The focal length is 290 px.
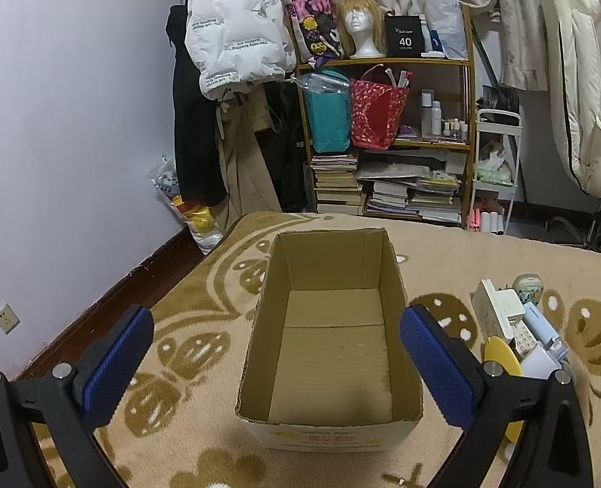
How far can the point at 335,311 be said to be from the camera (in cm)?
40.4

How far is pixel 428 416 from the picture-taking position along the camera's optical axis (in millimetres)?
263

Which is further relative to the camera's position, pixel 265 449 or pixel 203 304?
pixel 203 304

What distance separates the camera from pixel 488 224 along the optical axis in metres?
1.071

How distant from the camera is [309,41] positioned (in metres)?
0.892

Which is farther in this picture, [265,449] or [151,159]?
[151,159]

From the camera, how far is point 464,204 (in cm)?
108.7

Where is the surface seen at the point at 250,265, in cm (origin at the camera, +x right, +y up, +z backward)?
(-9.3, -4.1, -54.7)

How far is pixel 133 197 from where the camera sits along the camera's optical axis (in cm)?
108.7

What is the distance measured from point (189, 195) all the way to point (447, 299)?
1.023 meters

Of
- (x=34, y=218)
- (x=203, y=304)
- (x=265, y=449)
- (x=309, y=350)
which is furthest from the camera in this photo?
(x=34, y=218)

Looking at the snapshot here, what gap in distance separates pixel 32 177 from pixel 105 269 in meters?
0.500

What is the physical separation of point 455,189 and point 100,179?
1.446 metres

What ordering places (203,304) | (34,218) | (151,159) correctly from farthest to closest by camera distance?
1. (151,159)
2. (34,218)
3. (203,304)

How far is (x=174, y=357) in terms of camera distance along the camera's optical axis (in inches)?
14.69

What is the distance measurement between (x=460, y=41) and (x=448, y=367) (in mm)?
1136

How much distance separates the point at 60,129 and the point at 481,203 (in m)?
1.760

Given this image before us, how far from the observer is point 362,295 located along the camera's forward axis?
424mm

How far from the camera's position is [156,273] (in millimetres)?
1243

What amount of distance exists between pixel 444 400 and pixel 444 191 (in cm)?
120.4

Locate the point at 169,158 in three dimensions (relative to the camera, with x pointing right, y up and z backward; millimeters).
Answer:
(-597, 392, -1205)

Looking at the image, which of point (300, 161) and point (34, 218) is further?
point (300, 161)

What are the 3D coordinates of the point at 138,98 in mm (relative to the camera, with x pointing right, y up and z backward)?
(-687, 614, -992)
